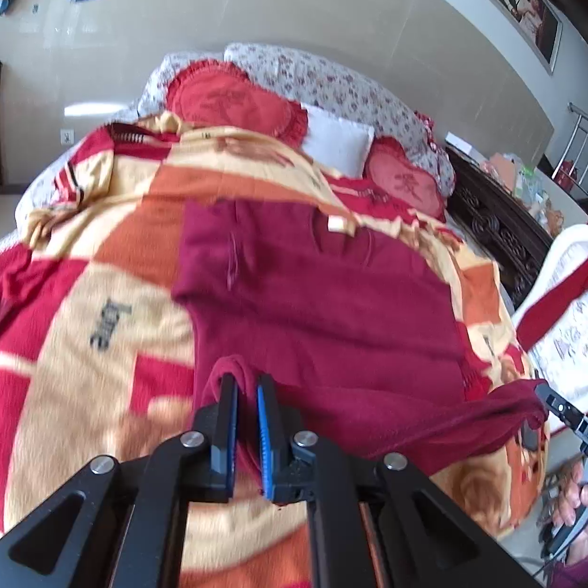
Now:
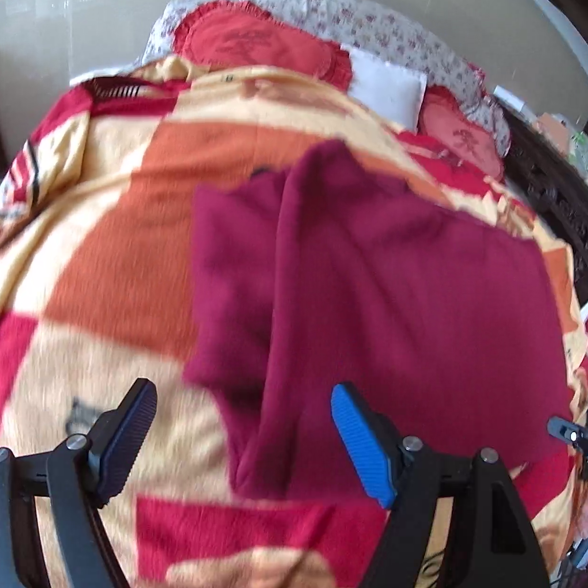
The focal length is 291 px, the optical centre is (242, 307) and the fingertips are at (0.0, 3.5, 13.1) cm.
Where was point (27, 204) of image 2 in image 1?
[75, 203]
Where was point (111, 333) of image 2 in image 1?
[133, 271]
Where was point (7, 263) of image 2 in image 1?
[64, 232]
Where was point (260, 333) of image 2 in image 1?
[213, 271]
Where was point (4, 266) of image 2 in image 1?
[61, 234]
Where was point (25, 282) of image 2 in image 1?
[78, 243]
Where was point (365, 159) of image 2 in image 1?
[290, 195]
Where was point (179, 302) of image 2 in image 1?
[170, 261]
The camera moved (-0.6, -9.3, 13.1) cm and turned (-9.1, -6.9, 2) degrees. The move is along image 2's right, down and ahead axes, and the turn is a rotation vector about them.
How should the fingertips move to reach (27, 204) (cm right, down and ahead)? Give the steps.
In image 1: (75, 203)
Lens distortion: too large to triangulate
Depth by eye ≈ 17.7 cm
Right of the camera ≈ -17.4 cm
Down from the camera ≈ -8.3 cm
From the fingertips = (right, down, depth) - fingertips = (-17.4, -8.3, 17.7) - (0.0, 3.5, 13.1) = (-17.4, -11.8, 4.6) cm
Is that point where the fingertips would close? no
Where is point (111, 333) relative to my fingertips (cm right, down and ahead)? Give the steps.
In image 1: (133, 271)
Lens distortion: small
With the camera's turn undone = (133, 271) rotated by (9.1, 6.9, -2) degrees = (167, 228)
Parallax in y = 228 - 333 = -105 px
Pixels from centre = 228 - 307 = -79 px
Depth = (focal length × move down - pixels from centre × move ahead) / parallax = (291 × (-9.3) - (-79) × 13.1) / (-105) = (-2706.3 - (-1034.9)) / (-105) = -1671.4 / (-105) = 15.9 cm
Right of the camera ≈ -7.7 cm
Down from the camera ≈ 1.5 cm
From the fingertips = (right, down, depth) - fingertips = (-7.7, 1.5, 15.9) - (0.0, 3.5, 13.1) = (-7.7, -2.0, 2.8) cm
Is that point where the fingertips would close? no
